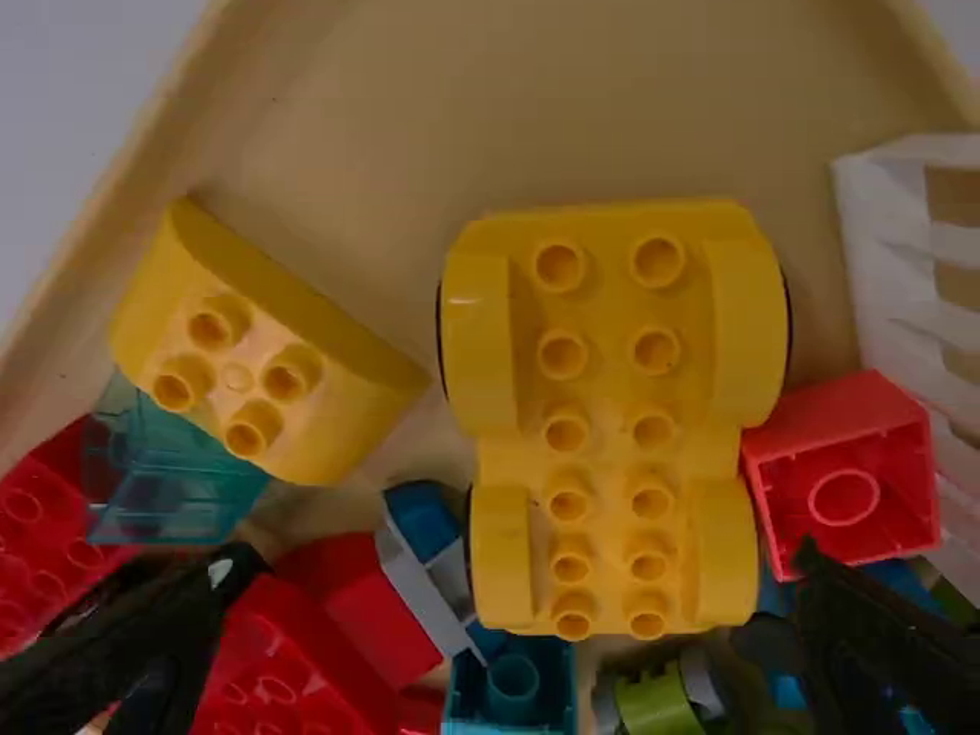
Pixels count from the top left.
**Work out how much the end effector should move sideways and vertically to point at the yellow wheeled block @ <614, 336>. (in cm)**
right: 1.9cm / up: 3.2cm

**Does the blue block @ <164, 483> lie left or right of the jaws?**
left

**What three-part shift, in the hand's frame, reaches the red block @ <838, 466> (cm)?**
right: 6.4cm / up: 0.6cm / forward: 2.5cm

**Camera-to-yellow wheeled block @ <614, 336> range (cm)?**
10.6cm

**How deep is the blue block @ <164, 483> relative to the fingertips, in the gripper's pointing direction (cm)?**
3.3cm

